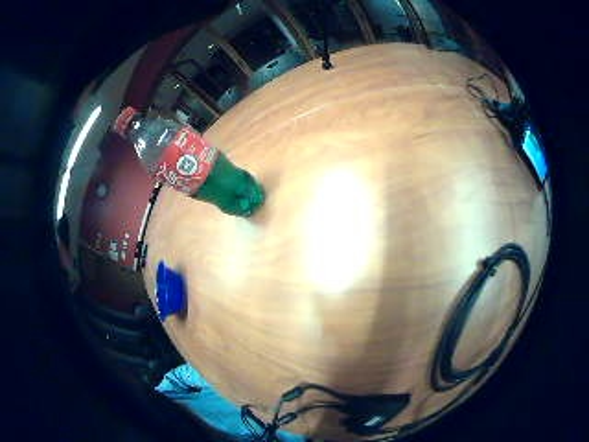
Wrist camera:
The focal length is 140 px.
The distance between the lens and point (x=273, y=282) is 5.8 in.
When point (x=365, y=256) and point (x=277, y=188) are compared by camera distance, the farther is point (x=277, y=188).
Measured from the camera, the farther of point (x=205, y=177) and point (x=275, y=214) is point (x=275, y=214).
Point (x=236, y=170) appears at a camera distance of 6.7 in.
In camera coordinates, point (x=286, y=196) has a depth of 7.4 in.
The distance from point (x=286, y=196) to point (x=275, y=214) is 1.1 in.
